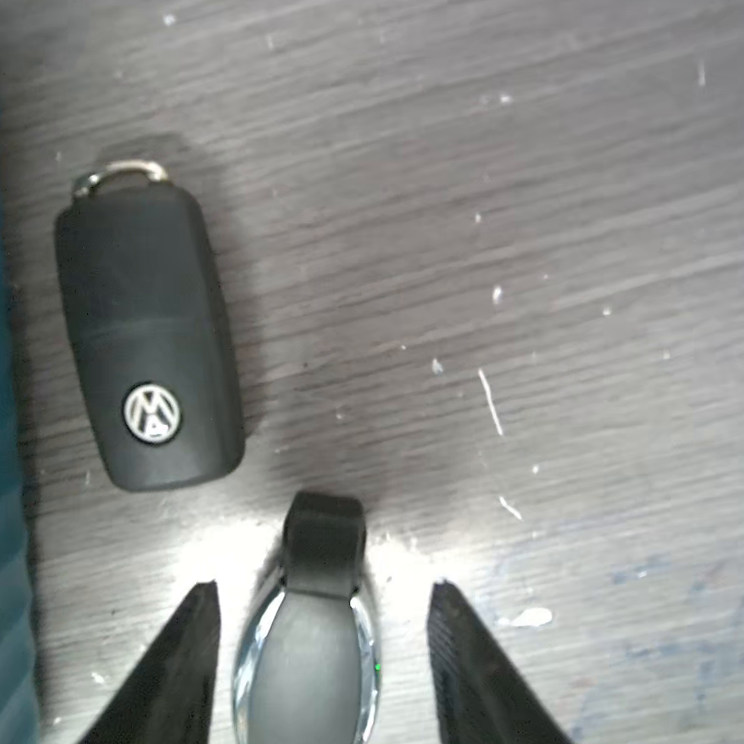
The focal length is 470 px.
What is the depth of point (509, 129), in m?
0.11
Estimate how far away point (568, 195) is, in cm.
10.8
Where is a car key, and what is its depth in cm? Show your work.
Location: (142, 294)
Opposite edges: (109, 164), (186, 485)
Size in the image = √((186 - 109)² + (485 - 164)²) = 330 px
True size ≈ 7.1 cm
Depth = focal length · true size / size in the image = 470 · 7.1 / 330 = 10.1 cm
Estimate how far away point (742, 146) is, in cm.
10.5
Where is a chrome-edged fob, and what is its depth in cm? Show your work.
Location: (309, 664)
Opposite edges: (248, 622), (373, 622)
Size in the image = 373 - 248 = 125 px
True size ≈ 2.9 cm
Depth = focal length · true size / size in the image = 470 · 2.9 / 125 = 10.9 cm
